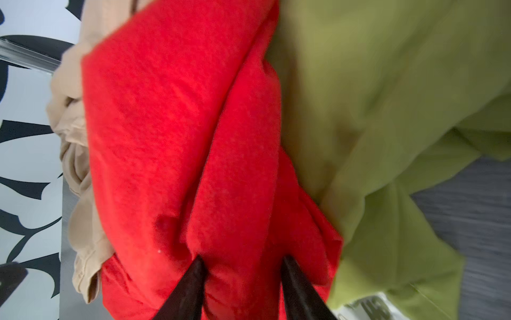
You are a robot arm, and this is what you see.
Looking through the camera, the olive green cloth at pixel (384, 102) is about 6.6 centimeters away.
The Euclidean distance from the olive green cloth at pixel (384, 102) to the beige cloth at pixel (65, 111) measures 25.7 centimeters.
